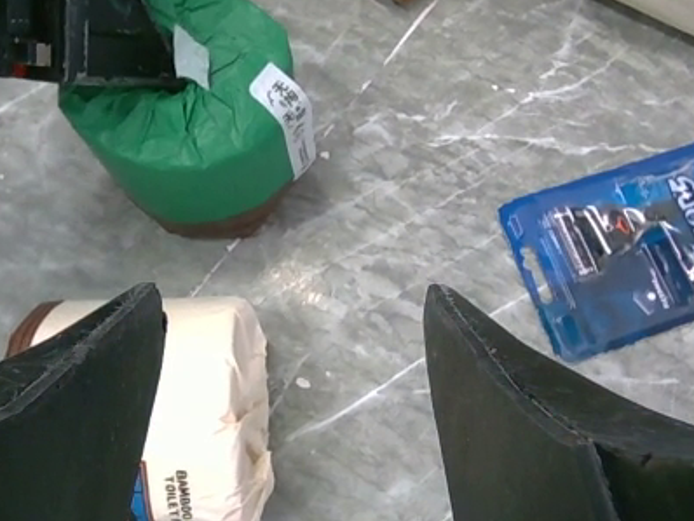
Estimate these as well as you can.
Which direction, left or right, would the green roll located at (x=206, y=152) travel in this view if relocated farther from the gripper on the same side?
Answer:
left
If you slide a card upward over the picture from the bottom, which of the blue packet located at (x=633, y=251) or the green roll located at (x=206, y=152) disappears later?
Answer:
the green roll
Sweeping your eyes across from the right edge, would the cream-wrapped roll located at (x=206, y=478) be seen after or before the midpoint?
Answer:
after
Suppose the picture is drawn on a screen starting at its top row. Which shows up first, the cream-wrapped roll located at (x=206, y=478) or the green roll located at (x=206, y=152)?
Answer:
the green roll
If the blue packet located at (x=633, y=251) rolls and bumps the green roll located at (x=206, y=152), does the green roll located at (x=206, y=152) get pushed left or right as the camera sees it?
Answer:
left
